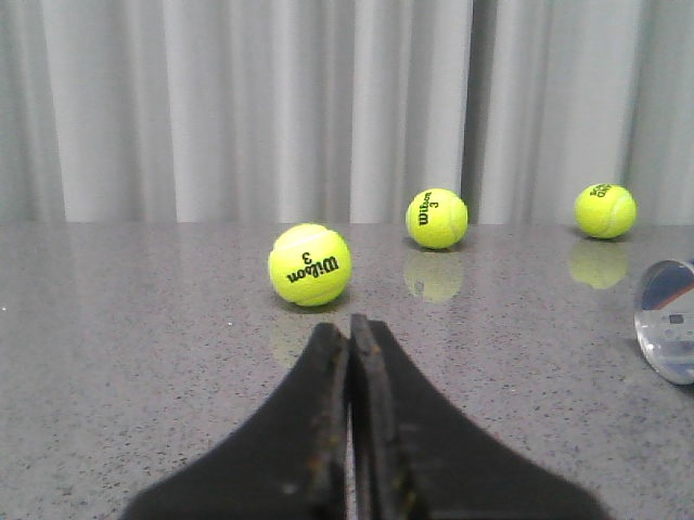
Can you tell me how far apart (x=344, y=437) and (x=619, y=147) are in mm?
713

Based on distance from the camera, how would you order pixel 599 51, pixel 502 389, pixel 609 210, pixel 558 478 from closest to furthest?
1. pixel 558 478
2. pixel 502 389
3. pixel 609 210
4. pixel 599 51

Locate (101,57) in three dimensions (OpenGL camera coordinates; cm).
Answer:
(-30.7, 22.2, -66.8)

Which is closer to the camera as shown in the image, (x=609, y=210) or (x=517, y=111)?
(x=609, y=210)

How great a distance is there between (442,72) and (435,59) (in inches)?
0.75

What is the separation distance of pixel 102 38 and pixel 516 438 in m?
0.650

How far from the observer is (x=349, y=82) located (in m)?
0.694

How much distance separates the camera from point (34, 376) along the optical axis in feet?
1.103

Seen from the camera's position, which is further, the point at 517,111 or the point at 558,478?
the point at 517,111

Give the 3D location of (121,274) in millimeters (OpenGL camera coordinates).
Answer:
(-218, -37, -517)

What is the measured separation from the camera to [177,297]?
1.518 ft

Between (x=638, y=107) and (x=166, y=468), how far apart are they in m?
0.712

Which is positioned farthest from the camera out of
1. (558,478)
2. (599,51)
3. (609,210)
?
(599,51)

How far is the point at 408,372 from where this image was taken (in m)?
0.094

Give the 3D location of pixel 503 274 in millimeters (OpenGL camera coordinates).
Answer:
(154, -38, -526)

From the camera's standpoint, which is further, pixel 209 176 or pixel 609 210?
pixel 209 176

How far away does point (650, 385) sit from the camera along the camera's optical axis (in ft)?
1.092

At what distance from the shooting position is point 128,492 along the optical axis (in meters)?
0.241

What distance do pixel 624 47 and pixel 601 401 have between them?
0.519m

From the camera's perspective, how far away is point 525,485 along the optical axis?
0.061 meters

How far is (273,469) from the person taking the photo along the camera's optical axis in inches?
2.50

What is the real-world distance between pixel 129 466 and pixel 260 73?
53.5 cm

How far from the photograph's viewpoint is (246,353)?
36.5 centimetres
